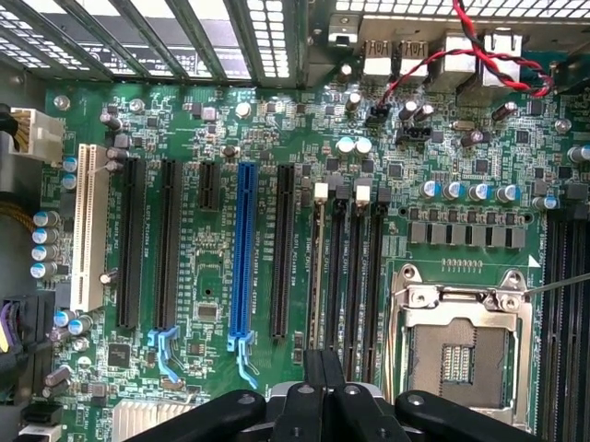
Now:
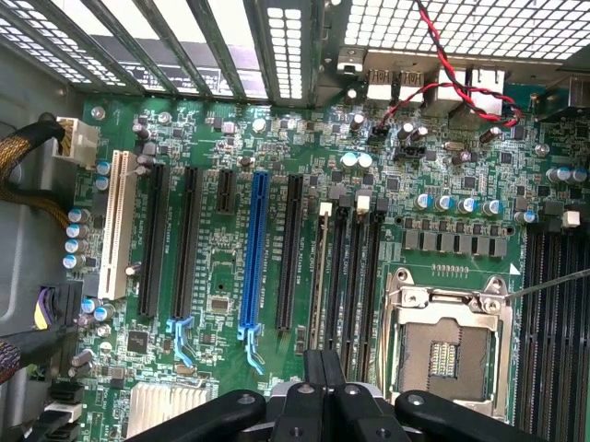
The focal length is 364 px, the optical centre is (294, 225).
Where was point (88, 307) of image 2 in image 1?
[61, 320]
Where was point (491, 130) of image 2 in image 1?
[506, 105]
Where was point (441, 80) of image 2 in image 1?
[449, 48]
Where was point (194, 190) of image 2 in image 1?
[172, 185]
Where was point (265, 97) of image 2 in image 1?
[249, 77]
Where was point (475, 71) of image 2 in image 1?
[487, 37]
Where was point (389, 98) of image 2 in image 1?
[389, 73]
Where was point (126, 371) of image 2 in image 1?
[108, 388]
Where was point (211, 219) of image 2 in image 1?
[194, 217]
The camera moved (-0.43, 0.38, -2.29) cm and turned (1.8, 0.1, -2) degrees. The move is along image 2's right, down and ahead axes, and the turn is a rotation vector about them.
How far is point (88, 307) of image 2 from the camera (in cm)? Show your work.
Same point in image 1: (61, 320)
Lens distortion: small
Without the rotation = (61, 320) rotated by (-1.8, -0.1, 2) degrees = (55, 324)
Parallax in x = 55 - 88 = -33 px
Pixels from centre = 55 - 294 = -239 px
Depth = (focal length * move right - pixels from centre * move ahead) / parallax = (364 * (-0.43) - (-239) * (-2.29)) / (-33) = (-156.52 - 547.31) / (-33) = -703.83 / (-33) = 21.3 cm
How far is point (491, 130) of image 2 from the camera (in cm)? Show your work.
Same point in image 1: (506, 105)
Lens distortion: small
Without the rotation = (506, 105) rotated by (-1.8, -0.1, 2) degrees = (507, 125)
Parallax in x = 507 - 491 = 16 px
Pixels from centre = 507 - 294 = 213 px
Depth = (focal length * move right - pixels from centre * move ahead) / parallax = (364 * (-0.43) - 213 * (-2.29)) / 16 = (-156.52 - (-487.77)) / 16 = 331.25 / 16 = 20.7 cm
